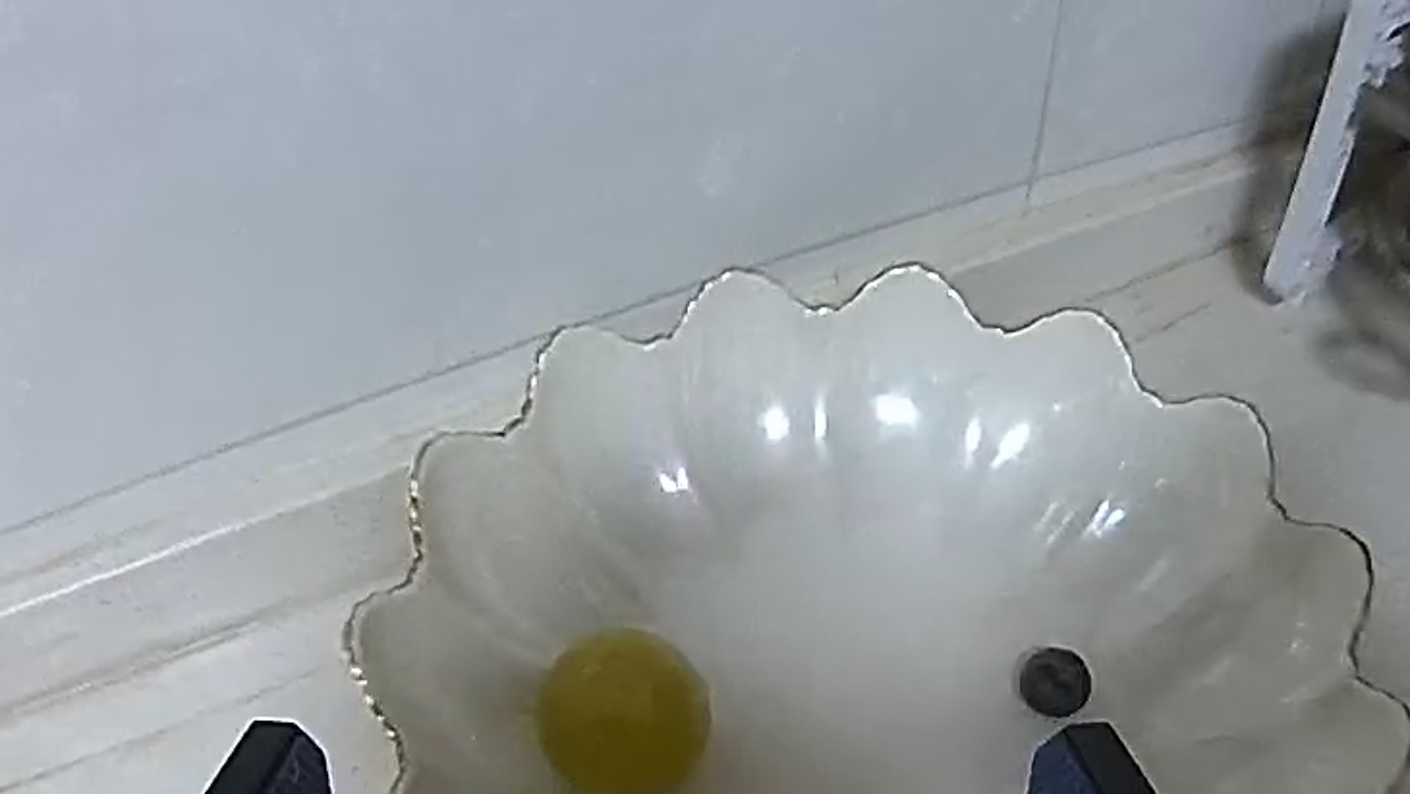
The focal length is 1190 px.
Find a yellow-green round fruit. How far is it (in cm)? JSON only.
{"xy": [620, 717], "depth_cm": 30.2}
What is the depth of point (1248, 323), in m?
0.491
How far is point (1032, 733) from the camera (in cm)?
33.6
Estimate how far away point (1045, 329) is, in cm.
38.6
